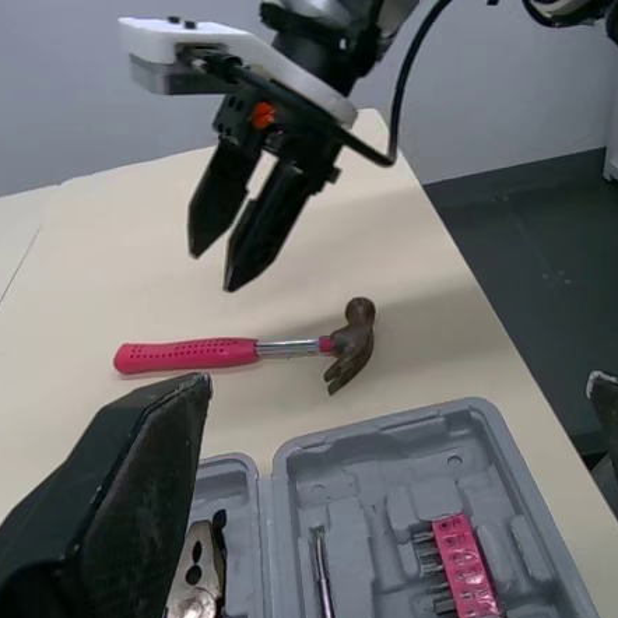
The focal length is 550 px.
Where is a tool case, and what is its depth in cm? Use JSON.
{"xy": [372, 481], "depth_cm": 27.0}
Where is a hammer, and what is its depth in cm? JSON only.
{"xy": [350, 343], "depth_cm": 34.1}
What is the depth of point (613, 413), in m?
0.095
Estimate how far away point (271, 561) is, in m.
0.239
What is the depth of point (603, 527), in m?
0.240
